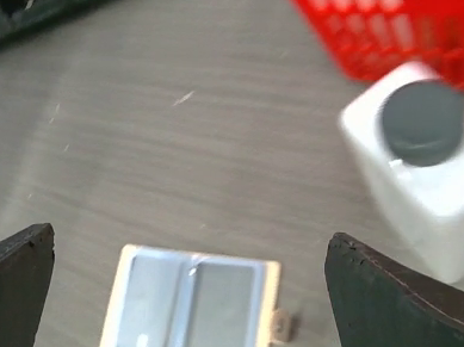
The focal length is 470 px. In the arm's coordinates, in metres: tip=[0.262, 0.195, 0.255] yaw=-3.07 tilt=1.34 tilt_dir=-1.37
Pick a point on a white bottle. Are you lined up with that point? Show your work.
White bottle: pixel (444, 172)
Going straight down, the gripper lands at: (348, 331)
Error right in the image ≈ 0.079 m
Error up in the image ≈ 0.038 m
Image right, in the arm's axes = (cos(yaw), sin(yaw)) = (cos(-3.07), sin(-3.07)) = (-0.997, -0.072)
Image up, in the arm's axes = (-sin(yaw), cos(yaw)) = (0.072, -0.997)
Move = error right × image right + error up × image up = 0.079 × (-0.997, -0.072) + 0.038 × (0.072, -0.997) = (-0.076, -0.044) m
Goal = tip + move = (0.262, 0.195) + (-0.076, -0.044) = (0.186, 0.151) m
Length of the move = √((-0.076)² + (-0.044)²) = 0.088 m
Lined up (within 0.02 m)? 0.088 ≥ 0.02, so no
